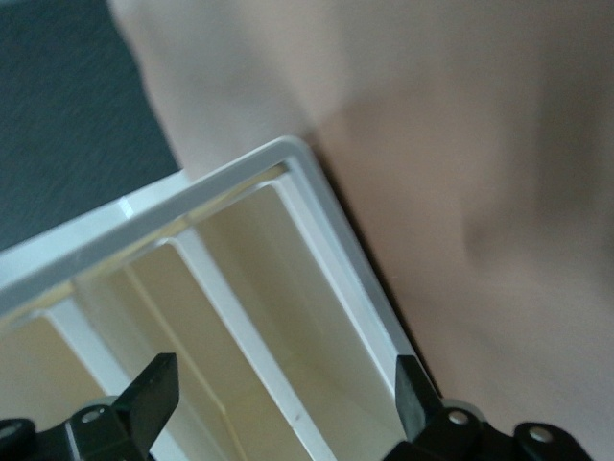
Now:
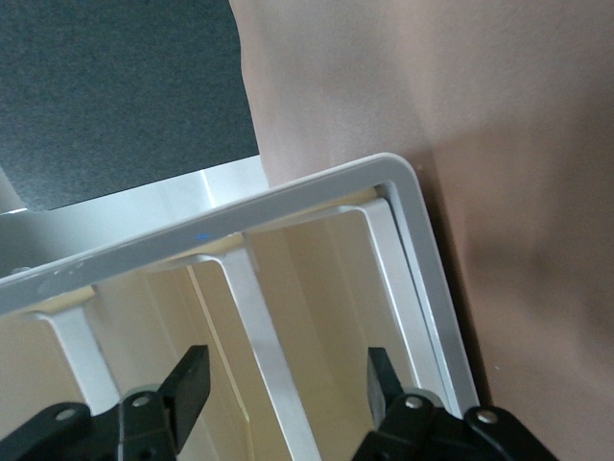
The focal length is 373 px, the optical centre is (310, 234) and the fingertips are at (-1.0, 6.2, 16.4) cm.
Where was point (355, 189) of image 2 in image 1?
[262, 170]
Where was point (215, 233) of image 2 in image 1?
[160, 221]
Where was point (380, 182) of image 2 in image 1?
[281, 161]
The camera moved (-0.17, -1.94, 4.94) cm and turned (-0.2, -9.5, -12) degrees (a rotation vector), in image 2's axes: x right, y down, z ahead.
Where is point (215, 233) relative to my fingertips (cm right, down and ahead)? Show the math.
Same point in image 1: (160, 221)
Lens distortion: small
With the camera's turn undone = (160, 221) rotated by (0.2, 9.5, 12) degrees = (233, 197)
Parallax in y = 197 - 233 = -36 px
Pixels from centre = 197 - 234 = -37 px
Depth = (focal length * move down - pixels from centre * move ahead) / parallax = (373 * (-1.94) - (-37) * 4.94) / (-36) = (-723.62 - (-182.78)) / (-36) = -540.84 / (-36) = 15.0 cm
Right of the camera = (x - centre x) * depth / focal length = (215 - 310) * 15.0 / 373 = -3.8 cm
Down from the camera = (y - centre y) * depth / focal length = (233 - 234) * 15.0 / 373 = 0.0 cm
Offset = (right, down, depth) - fingertips = (-3.8, 0.0, 15.0) - (-1.0, 6.2, 16.4) = (-2.8, -6.2, -1.4) cm
Would the fingertips close on that exact spot? no
